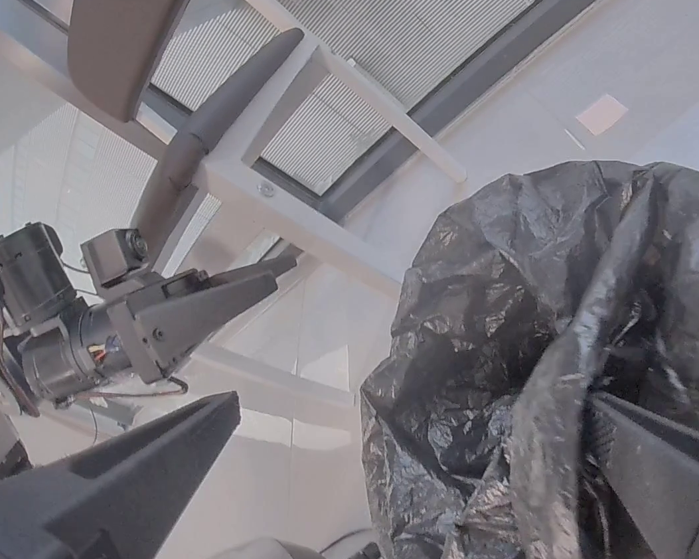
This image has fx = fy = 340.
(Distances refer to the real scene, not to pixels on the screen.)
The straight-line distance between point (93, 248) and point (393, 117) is 51 cm.
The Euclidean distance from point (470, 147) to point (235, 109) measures 57 cm.
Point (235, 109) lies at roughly 26 cm from the camera.
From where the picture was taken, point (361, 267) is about 30 cm away.
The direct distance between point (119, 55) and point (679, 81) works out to 91 cm.
